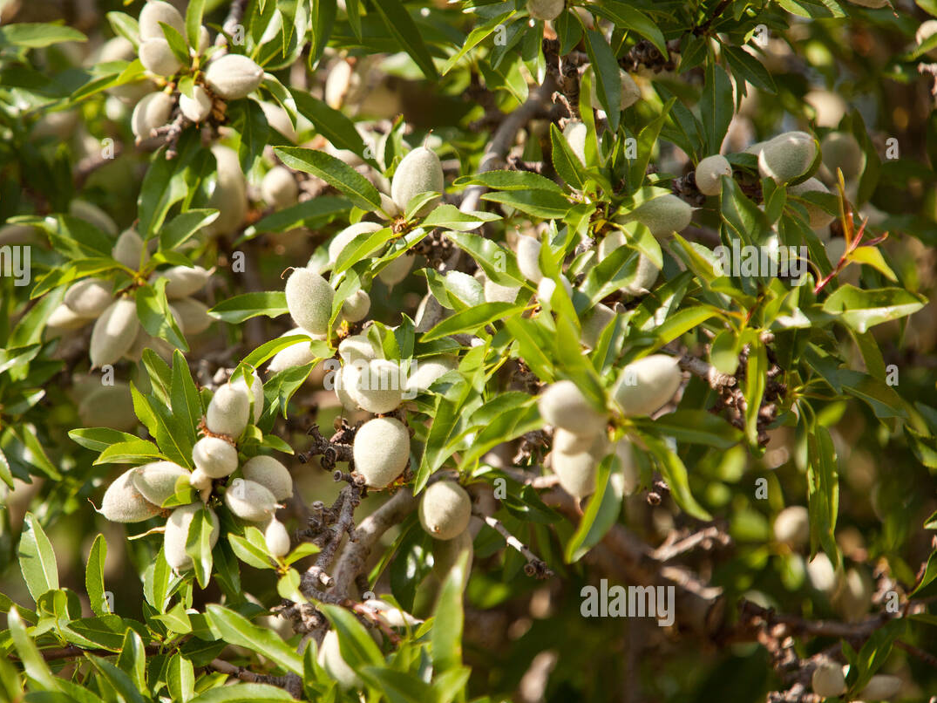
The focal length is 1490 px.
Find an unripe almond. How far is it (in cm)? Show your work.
Location: (227, 192)
Edge pixels: (227, 147), (227, 233)
Size in pixels = 233 - 147 = 86 px
True size ≈ 4.6 cm
Depth = focal length · true size / size in pixels = 1490 · 4.6 / 86 = 79.7 cm
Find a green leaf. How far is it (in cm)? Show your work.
Location: (332, 174)
Edge pixels: (276, 147), (377, 200)
Size in pixels = √((377 - 276)² + (200 - 147)²) = 114 px
True size ≈ 5.0 cm
Depth = focal length · true size / size in pixels = 1490 · 5.0 / 114 = 65.4 cm
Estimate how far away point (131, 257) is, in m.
0.731
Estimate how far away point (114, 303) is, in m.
0.736
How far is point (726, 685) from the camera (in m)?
0.889
